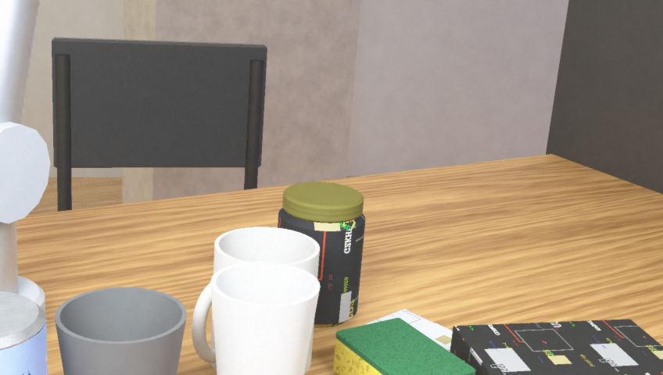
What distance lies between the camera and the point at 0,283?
0.685 m

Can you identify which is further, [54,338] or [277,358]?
[54,338]

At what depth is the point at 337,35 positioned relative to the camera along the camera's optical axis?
308.7 centimetres

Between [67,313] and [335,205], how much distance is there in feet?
0.811

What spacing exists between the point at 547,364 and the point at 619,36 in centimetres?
72.5

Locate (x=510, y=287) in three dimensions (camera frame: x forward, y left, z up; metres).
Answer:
(0.889, -0.174, -0.097)

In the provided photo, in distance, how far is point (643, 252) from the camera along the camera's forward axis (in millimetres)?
1009

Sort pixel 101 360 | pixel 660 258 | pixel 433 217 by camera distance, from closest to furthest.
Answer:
pixel 101 360, pixel 660 258, pixel 433 217

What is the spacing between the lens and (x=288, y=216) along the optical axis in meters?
0.757

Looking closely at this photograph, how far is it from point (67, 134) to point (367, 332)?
1.256 meters

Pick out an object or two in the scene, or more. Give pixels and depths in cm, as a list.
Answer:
- jar (336, 240): 74.5 cm

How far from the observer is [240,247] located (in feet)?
2.351

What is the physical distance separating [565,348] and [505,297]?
0.554 ft

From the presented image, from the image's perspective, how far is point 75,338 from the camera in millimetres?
532

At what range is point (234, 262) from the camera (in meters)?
0.654

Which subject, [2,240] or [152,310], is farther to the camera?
[2,240]

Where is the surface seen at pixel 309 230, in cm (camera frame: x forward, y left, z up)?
(74.2, 1.7, -3.5)

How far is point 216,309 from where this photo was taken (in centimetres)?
57.6
